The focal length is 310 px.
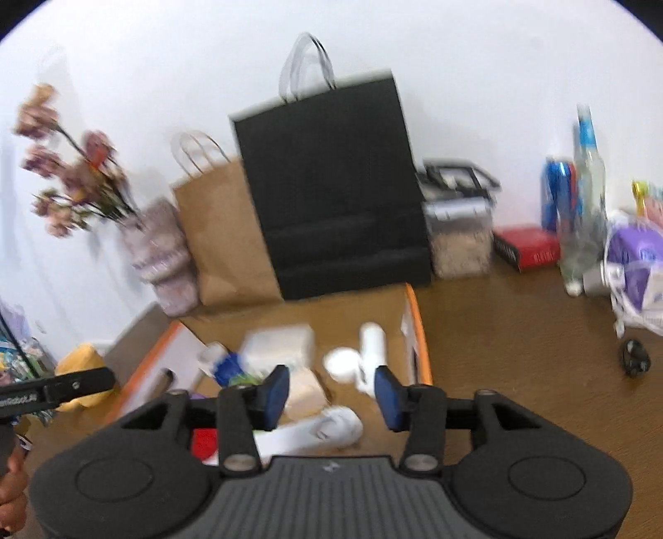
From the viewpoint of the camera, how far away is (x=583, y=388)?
0.23 m

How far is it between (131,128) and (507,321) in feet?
2.67

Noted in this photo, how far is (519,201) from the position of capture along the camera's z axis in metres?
0.47

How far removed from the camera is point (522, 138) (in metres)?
0.41

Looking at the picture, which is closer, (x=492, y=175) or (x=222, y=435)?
(x=222, y=435)

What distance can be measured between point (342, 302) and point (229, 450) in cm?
31.4

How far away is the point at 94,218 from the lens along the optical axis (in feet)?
2.18

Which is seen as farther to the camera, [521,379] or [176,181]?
[176,181]

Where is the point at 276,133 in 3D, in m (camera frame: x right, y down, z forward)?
(-0.081, -0.240, 0.397)

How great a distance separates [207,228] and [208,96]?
10.49 inches

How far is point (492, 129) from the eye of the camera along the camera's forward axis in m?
0.42

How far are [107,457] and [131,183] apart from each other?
75.6 cm

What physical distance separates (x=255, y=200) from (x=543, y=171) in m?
0.51

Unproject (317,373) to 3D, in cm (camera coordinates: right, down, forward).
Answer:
(-1.9, 8.9, 36.4)

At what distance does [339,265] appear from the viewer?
19.14 inches

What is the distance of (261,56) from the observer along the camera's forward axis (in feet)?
1.34

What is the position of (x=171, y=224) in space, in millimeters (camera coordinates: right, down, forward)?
(-336, -156, 566)

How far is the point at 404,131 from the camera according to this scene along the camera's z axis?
1.180 feet

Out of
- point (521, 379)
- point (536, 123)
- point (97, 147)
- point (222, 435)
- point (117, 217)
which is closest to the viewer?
point (222, 435)

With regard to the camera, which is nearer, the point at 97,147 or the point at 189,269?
the point at 97,147

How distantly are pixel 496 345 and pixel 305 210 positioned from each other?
325 millimetres

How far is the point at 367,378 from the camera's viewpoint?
1.031 feet

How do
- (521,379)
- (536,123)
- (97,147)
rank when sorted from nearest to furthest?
1. (521,379)
2. (97,147)
3. (536,123)
